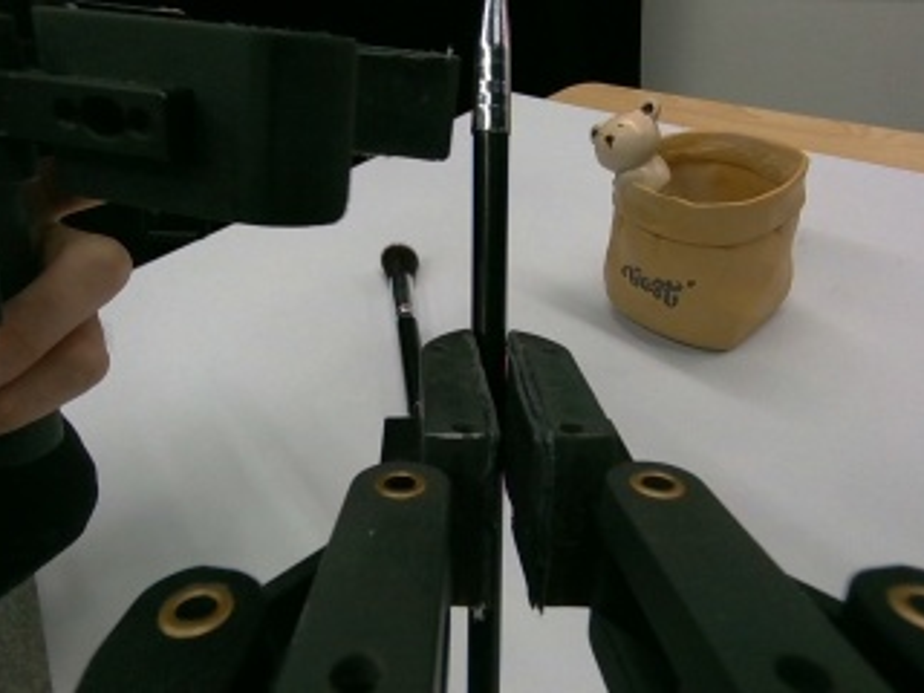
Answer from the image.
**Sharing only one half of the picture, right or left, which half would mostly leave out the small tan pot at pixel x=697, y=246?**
left

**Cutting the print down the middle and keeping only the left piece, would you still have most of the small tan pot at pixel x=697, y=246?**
no

